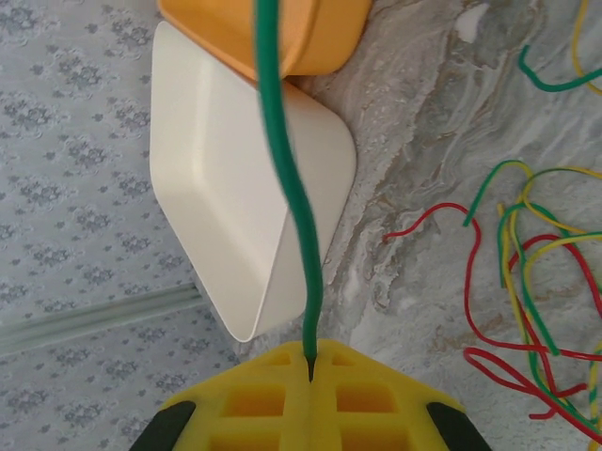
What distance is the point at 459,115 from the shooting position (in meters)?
0.237

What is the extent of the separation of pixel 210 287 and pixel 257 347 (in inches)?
5.68

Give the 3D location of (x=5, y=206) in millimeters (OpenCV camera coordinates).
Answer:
(-428, -28, 520)

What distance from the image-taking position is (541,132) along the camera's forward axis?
0.201 metres

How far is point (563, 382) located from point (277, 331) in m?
0.330

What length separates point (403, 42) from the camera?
0.867 ft

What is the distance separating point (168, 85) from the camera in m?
0.517

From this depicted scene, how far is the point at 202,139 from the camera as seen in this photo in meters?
0.574

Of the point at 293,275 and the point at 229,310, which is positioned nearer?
the point at 293,275

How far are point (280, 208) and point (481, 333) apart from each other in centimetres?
24.7

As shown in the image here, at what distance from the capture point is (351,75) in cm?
31.0

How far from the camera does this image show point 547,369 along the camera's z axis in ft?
0.704

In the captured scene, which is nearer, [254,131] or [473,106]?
[473,106]

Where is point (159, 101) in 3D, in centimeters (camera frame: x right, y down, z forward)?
(-20.9, -17.8, 52.4)

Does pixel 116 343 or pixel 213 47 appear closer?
pixel 213 47

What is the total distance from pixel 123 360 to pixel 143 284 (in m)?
0.147

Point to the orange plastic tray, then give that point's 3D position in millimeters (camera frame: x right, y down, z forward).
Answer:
(309, 38), at (3, -127, 248)

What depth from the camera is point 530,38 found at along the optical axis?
199 millimetres
